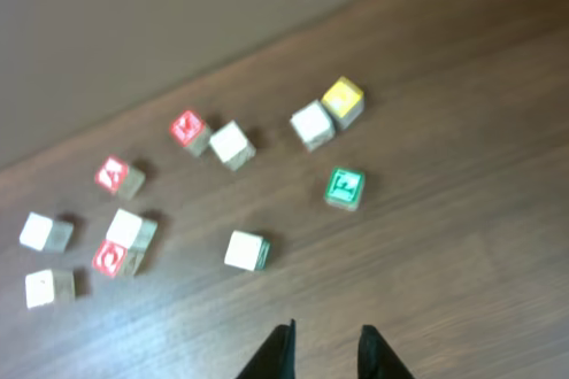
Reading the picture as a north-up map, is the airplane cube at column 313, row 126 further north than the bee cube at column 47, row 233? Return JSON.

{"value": "yes"}

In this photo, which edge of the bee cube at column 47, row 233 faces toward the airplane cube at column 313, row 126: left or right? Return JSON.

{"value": "right"}

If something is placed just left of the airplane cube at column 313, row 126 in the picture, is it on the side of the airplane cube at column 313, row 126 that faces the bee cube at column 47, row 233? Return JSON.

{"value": "yes"}

